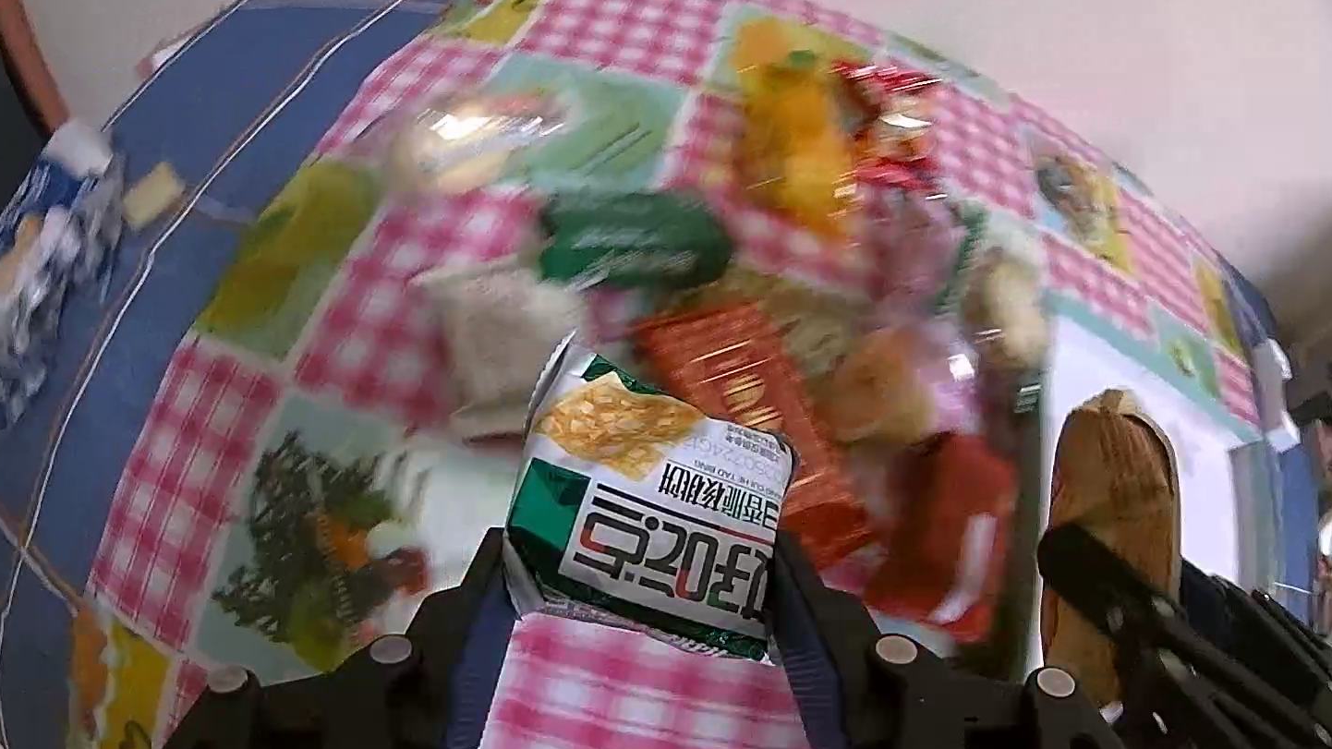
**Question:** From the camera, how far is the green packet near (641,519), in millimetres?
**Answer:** Roughly 104 mm.

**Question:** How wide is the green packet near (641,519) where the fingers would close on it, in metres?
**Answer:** Somewhere near 0.052 m.

